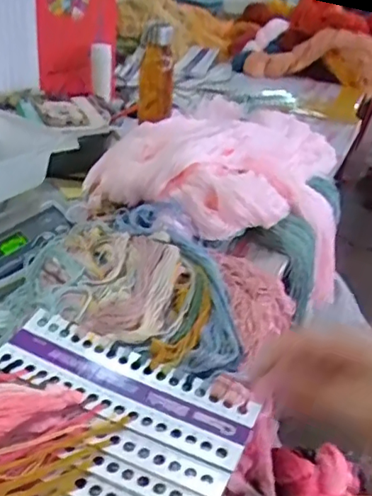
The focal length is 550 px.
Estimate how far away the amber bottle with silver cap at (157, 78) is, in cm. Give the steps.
Edges: (159, 22), (153, 122)
True size: about 18.8 cm
Size in pixels = sqrt((159 - 153)^2 + (122 - 22)^2) = 100 px
Distance = focal length * true size / size in pixels = 550 * 18.8 / 100 = 103.4 cm
